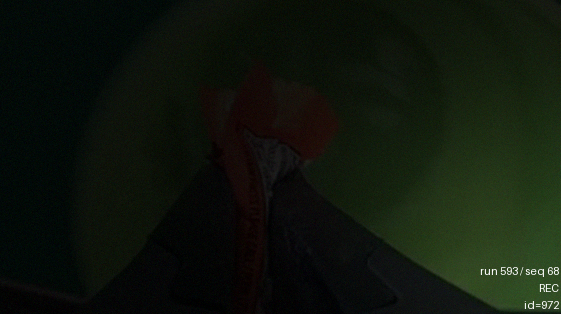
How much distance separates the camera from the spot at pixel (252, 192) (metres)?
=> 0.098
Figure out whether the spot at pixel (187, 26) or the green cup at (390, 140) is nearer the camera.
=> spot at pixel (187, 26)
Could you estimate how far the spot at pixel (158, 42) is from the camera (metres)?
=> 0.137
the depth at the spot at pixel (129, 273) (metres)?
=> 0.067
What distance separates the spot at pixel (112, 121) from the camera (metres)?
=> 0.153
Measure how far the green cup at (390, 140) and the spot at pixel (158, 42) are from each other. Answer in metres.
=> 0.142
